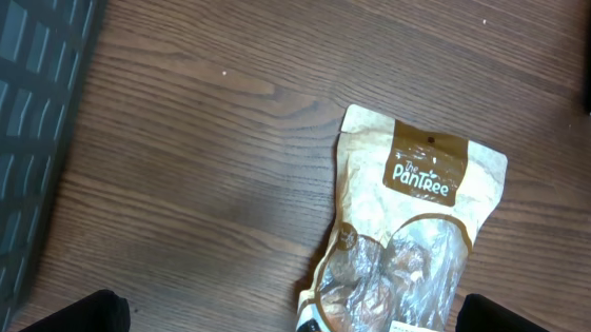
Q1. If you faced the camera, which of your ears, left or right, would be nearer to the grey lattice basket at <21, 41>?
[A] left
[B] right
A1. B

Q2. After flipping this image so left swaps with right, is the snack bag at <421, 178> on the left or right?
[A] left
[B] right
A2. A

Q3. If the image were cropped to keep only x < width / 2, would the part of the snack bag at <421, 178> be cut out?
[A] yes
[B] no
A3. A

